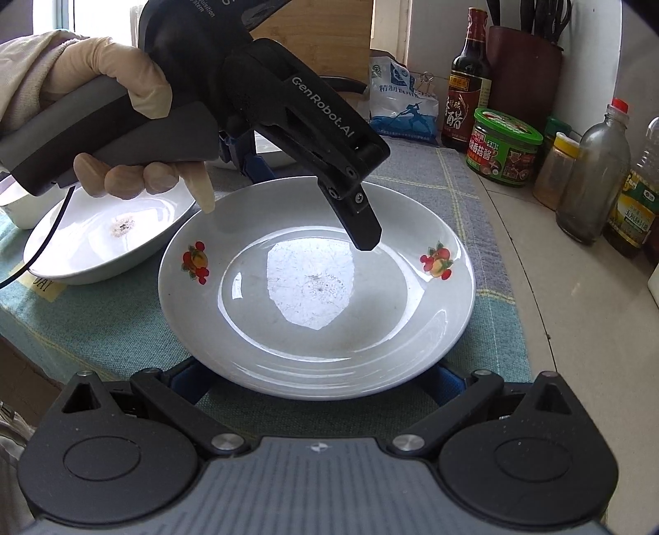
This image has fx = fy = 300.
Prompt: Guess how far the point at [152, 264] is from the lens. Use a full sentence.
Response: From the lens, the point at [152, 264] is about 0.207 metres away.

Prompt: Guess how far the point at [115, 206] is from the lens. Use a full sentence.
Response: From the lens, the point at [115, 206] is about 0.264 metres away.

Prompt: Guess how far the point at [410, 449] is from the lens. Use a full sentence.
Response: From the lens, the point at [410, 449] is about 0.054 metres away.

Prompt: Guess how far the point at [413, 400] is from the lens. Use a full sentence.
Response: From the lens, the point at [413, 400] is about 0.137 metres away.

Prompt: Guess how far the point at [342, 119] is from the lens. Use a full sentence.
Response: From the lens, the point at [342, 119] is about 0.108 metres away.

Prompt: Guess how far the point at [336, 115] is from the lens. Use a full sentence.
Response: From the lens, the point at [336, 115] is about 0.107 metres away.

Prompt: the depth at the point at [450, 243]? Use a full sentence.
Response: The camera depth at the point at [450, 243] is 0.183 metres.

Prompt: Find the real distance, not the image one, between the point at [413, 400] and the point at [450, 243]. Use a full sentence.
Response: The point at [450, 243] lies at a distance from the point at [413, 400] of about 0.102 metres.

